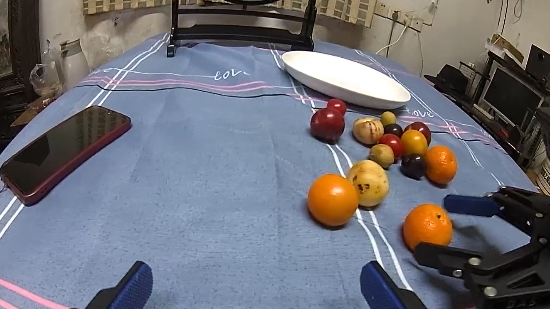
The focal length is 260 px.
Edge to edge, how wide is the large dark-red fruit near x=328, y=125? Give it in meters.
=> 0.038 metres
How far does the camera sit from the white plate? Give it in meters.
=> 0.484 metres
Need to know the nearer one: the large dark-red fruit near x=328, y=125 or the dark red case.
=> the dark red case
